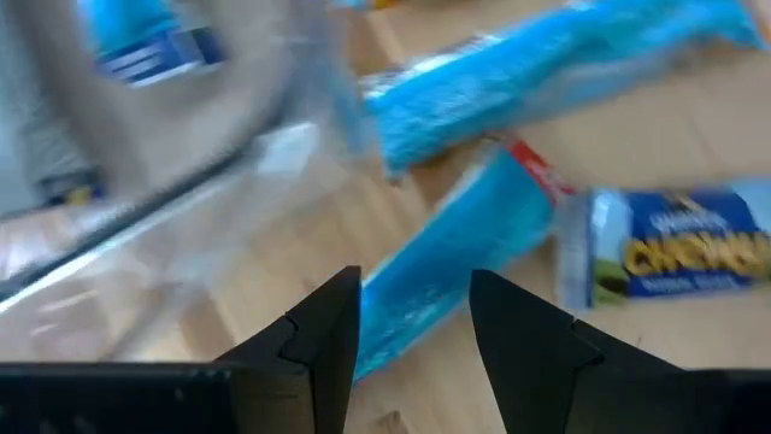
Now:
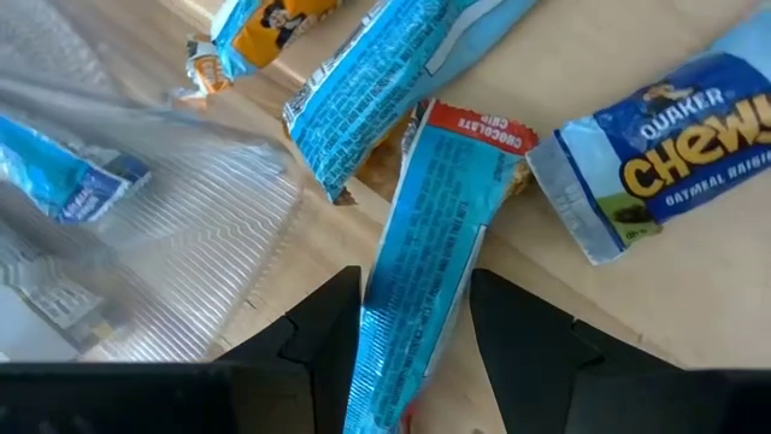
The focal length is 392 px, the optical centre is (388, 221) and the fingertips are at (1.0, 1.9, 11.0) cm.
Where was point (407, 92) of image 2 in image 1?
[499, 113]
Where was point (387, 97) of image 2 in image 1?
[481, 110]
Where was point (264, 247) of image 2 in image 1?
[285, 209]
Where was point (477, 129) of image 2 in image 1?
[540, 173]
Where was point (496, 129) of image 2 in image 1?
[554, 180]
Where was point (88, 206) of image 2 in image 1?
[139, 67]
